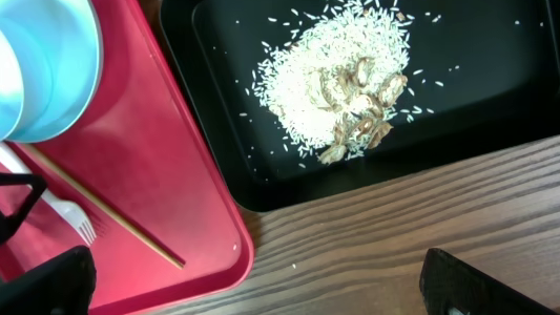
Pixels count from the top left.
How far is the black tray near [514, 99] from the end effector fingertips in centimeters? 25.9
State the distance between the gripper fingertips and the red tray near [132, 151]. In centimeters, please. 26.1
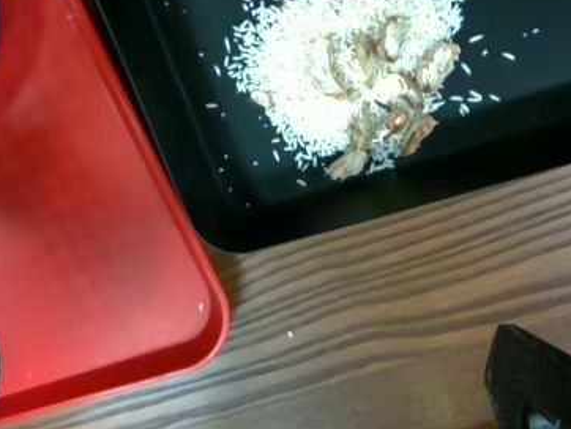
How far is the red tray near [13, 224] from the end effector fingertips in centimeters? 28.8
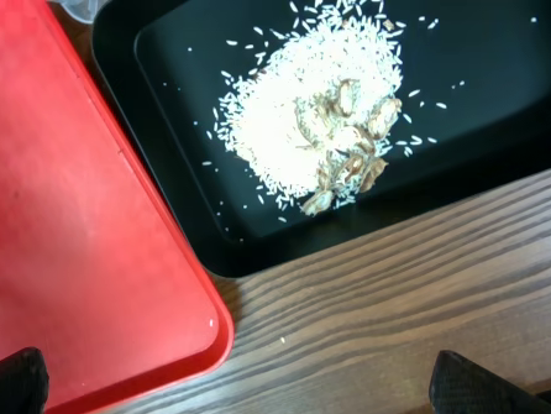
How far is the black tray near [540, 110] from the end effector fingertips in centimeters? 25.7
